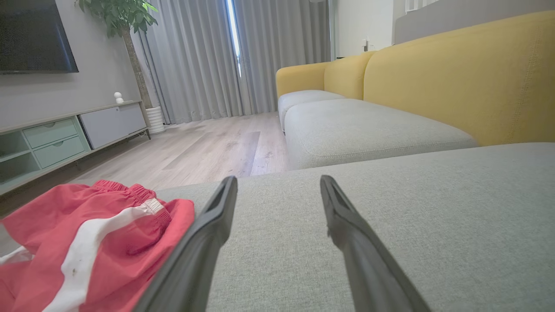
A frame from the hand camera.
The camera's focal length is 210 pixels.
foreground pick, point <278, 87> vs point <229, 30> - Point <278, 87>
point <111, 192> compared to point <119, 86>, nearer - Point <111, 192>
point <409, 90> distance from viewpoint - 3 ft
range to point <78, 75> - 7 ft
